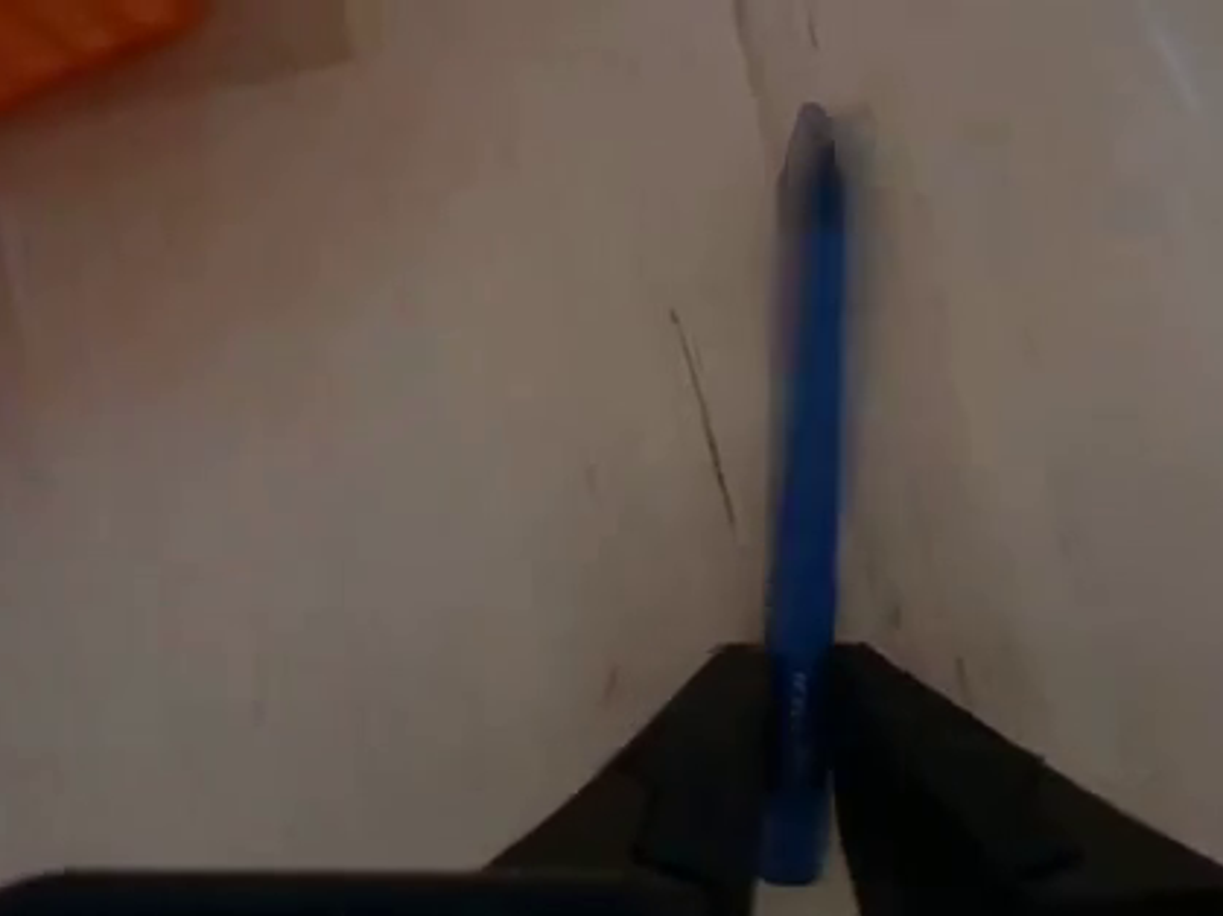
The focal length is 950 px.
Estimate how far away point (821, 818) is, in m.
0.085
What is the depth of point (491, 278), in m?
0.090
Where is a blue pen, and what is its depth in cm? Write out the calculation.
Pixel: (807, 541)
Edges: (792, 883), (820, 113)
Size in pixels = √((820 - 792)² + (883 - 113)²) = 771 px
Actual size ≈ 7.2 cm
Depth = focal length · actual size / size in pixels = 950 · 7.2 / 771 = 8.9 cm
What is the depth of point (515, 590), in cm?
8.8
